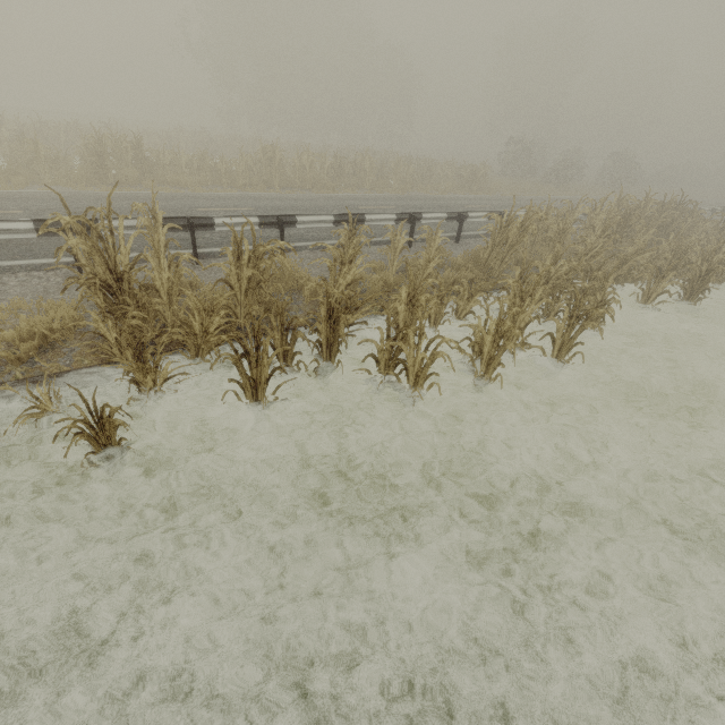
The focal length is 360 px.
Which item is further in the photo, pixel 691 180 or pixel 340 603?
pixel 691 180

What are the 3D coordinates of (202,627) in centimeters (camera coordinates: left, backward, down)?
(136, -308, 225)

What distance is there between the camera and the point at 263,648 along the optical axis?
3002mm

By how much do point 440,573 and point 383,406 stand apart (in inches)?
103

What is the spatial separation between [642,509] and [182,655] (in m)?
5.29

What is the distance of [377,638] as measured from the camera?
314 centimetres

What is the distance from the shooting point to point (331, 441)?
5.04 metres

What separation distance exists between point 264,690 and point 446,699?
4.67 feet

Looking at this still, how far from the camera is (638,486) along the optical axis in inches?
193

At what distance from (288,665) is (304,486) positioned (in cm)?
173

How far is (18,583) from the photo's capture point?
10.5 feet

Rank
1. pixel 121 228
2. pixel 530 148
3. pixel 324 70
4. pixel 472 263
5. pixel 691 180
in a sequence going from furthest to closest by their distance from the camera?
1. pixel 691 180
2. pixel 324 70
3. pixel 530 148
4. pixel 472 263
5. pixel 121 228

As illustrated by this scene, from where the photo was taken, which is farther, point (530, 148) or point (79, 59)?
point (79, 59)

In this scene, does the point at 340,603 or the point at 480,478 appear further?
the point at 480,478

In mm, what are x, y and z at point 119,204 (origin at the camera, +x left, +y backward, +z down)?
(7153, -10672, -4652)

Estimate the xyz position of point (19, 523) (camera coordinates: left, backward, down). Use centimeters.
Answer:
(346, -366, 163)

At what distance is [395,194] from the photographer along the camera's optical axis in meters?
20.0

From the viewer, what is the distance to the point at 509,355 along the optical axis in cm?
656

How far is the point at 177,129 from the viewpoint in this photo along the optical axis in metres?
27.8

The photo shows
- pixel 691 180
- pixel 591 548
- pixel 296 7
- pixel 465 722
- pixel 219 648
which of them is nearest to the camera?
pixel 465 722
